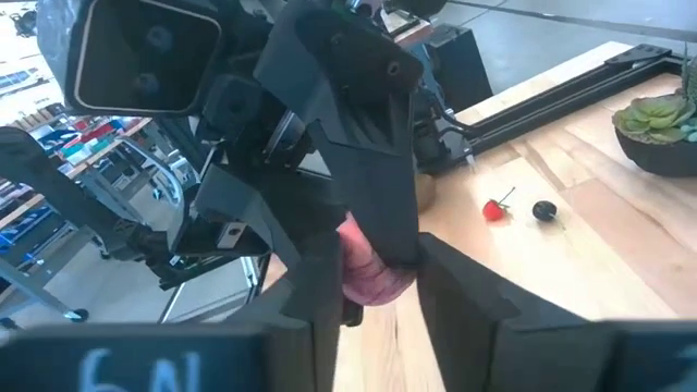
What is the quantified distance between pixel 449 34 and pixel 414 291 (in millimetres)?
2319

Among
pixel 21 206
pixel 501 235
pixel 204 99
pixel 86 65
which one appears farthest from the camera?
pixel 21 206

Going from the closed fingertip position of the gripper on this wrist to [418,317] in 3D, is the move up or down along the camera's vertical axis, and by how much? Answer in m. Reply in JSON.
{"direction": "down", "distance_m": 0.117}

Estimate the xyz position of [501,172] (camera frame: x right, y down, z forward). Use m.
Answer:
(0.228, -0.034, 0.521)

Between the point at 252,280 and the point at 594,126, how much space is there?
57.7cm

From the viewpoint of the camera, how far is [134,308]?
2615 millimetres

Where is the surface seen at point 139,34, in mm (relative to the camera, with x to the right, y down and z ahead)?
(-75, -58, 127)

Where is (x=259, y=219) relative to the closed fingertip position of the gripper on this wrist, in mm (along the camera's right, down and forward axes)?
(-47, -8, 39)

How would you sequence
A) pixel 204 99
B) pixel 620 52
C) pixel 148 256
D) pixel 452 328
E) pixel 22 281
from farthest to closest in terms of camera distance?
1. pixel 22 281
2. pixel 148 256
3. pixel 620 52
4. pixel 204 99
5. pixel 452 328

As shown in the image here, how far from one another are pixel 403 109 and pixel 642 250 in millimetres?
348

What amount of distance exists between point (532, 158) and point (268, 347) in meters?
0.56

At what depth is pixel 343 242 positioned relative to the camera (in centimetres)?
10.5

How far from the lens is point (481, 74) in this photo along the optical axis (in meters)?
2.29

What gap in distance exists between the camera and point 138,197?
3.77 m

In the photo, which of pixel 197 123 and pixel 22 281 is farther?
pixel 22 281

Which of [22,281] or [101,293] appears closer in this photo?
[22,281]

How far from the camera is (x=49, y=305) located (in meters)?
2.64

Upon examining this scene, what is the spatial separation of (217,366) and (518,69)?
299.1 centimetres

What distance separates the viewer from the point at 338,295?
0.277ft

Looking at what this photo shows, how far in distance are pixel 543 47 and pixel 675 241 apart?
9.560ft

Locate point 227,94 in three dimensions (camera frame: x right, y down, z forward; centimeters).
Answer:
(-5.0, -4.2, 14.8)

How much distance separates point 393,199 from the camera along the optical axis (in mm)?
101

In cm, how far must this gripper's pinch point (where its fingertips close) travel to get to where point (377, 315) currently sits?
33.8

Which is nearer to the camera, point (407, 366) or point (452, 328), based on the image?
point (452, 328)

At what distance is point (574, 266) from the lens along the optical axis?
350 mm

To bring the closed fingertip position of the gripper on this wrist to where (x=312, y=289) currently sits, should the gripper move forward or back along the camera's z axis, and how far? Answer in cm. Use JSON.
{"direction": "back", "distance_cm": 3.9}

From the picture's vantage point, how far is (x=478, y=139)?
589 mm
